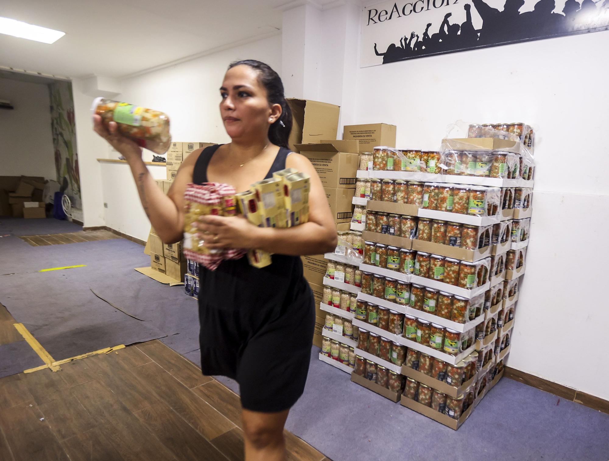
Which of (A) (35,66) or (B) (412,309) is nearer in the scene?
(B) (412,309)

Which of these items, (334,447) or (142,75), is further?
(142,75)

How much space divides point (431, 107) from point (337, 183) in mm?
881

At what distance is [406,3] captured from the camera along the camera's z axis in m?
2.60

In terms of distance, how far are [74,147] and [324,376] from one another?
6.97 m

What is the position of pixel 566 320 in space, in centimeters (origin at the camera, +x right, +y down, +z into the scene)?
(159, 55, 218)

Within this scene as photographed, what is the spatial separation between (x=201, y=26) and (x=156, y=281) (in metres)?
2.65

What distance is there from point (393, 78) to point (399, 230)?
1.36 m

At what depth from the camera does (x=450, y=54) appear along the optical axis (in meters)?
2.46

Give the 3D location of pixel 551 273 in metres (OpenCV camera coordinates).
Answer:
(1.53, 0.26, 2.22)

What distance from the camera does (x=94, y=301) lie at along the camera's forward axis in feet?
11.0

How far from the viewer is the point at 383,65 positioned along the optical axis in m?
2.82

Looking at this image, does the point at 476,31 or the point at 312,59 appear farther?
the point at 312,59

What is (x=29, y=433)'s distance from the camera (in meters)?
1.71

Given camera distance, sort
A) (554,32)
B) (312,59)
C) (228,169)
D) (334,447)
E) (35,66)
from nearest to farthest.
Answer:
1. (228,169)
2. (334,447)
3. (554,32)
4. (312,59)
5. (35,66)

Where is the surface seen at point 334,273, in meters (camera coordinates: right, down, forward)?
(0.21, 0.29, 2.46)

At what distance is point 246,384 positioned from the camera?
1.00 m

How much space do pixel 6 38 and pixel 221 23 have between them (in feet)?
8.45

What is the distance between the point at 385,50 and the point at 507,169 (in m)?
1.47

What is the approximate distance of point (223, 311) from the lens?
1007 mm

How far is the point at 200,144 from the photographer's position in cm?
380

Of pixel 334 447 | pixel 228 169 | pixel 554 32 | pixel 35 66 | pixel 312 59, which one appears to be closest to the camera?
pixel 228 169

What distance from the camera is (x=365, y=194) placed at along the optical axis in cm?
255
